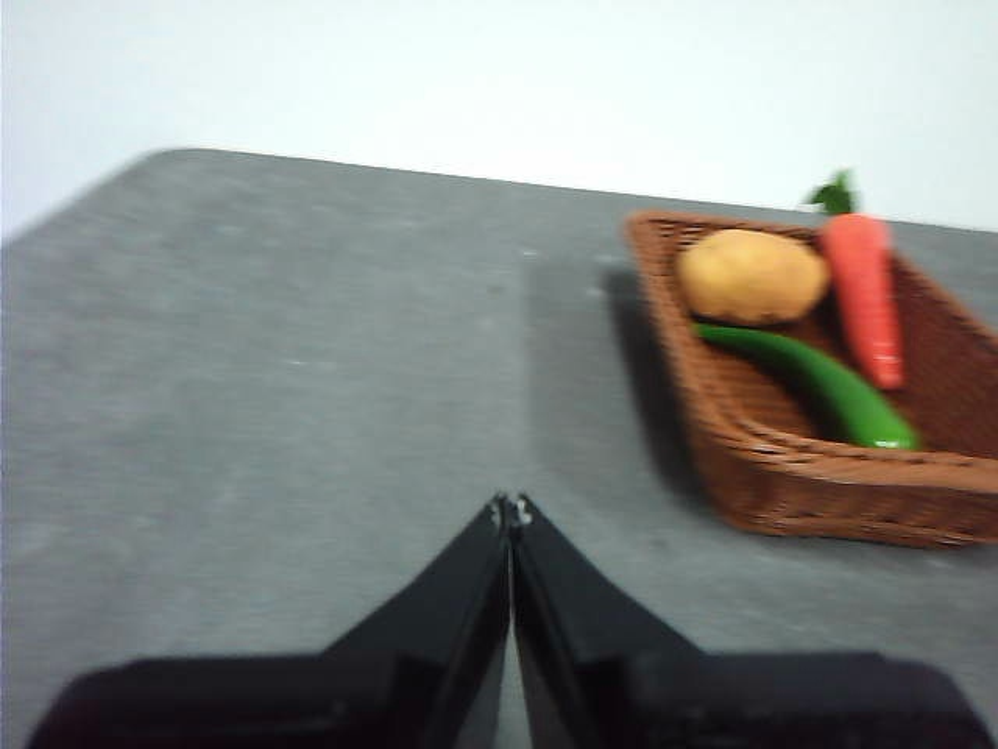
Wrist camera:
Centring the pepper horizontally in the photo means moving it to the left.
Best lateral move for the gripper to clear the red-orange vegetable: left.
